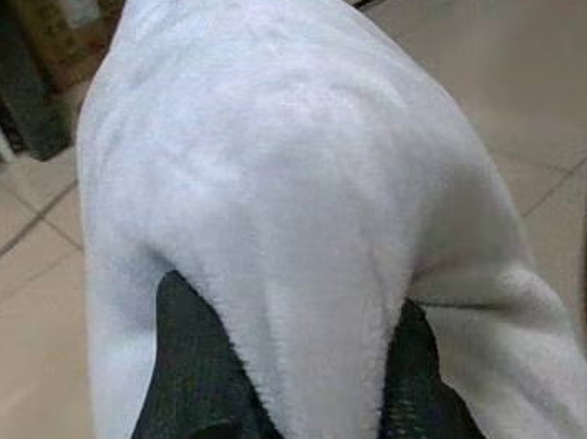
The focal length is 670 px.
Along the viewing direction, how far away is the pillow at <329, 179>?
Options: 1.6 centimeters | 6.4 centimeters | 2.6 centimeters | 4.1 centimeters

6.4 centimeters

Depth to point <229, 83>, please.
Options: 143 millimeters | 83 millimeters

83 millimeters

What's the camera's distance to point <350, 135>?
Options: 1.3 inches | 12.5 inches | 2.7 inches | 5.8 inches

2.7 inches

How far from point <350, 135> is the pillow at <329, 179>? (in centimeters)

0.6 centimeters

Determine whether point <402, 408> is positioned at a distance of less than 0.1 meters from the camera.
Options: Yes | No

Yes

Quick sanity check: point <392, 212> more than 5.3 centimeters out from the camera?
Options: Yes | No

Yes

